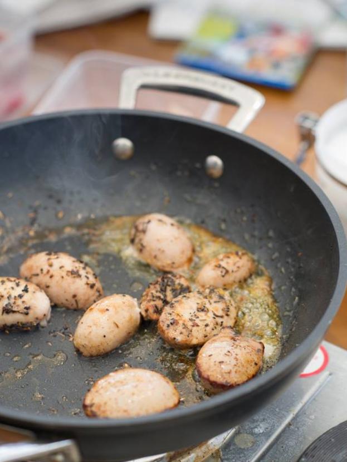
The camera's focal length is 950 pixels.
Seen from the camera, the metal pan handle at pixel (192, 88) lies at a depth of 0.76 m.
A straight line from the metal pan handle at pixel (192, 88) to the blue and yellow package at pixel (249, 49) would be 0.28 m long.
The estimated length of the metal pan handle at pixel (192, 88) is 0.12 m.
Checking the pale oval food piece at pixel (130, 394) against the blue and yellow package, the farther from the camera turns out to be the blue and yellow package.
